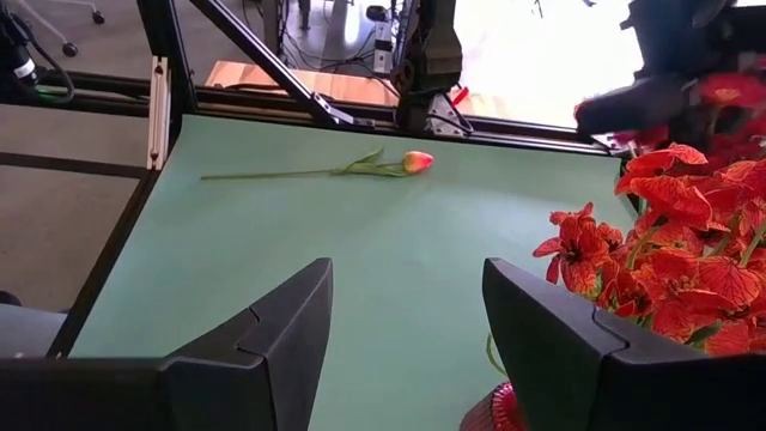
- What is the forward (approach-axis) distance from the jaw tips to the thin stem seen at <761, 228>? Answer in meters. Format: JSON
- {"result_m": 0.042}
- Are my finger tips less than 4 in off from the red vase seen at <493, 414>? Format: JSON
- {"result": false}
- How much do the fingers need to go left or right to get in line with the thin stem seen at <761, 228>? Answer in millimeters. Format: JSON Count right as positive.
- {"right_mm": 137}
